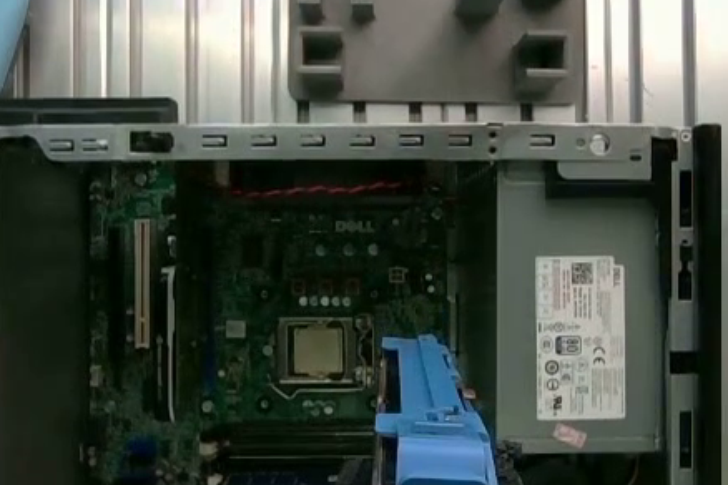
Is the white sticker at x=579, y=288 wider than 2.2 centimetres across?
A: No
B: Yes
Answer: B
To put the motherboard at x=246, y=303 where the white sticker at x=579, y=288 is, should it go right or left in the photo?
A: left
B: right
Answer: B
